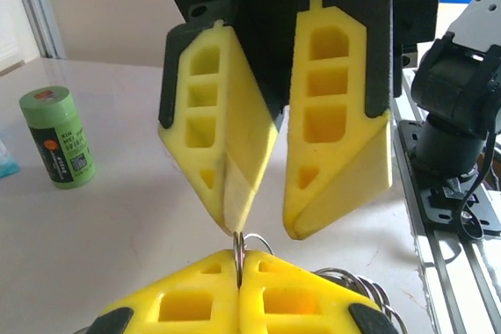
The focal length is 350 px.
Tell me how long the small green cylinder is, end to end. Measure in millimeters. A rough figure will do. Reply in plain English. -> My estimate is 115 mm.
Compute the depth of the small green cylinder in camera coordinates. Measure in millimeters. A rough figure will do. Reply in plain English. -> Estimated at 355 mm.
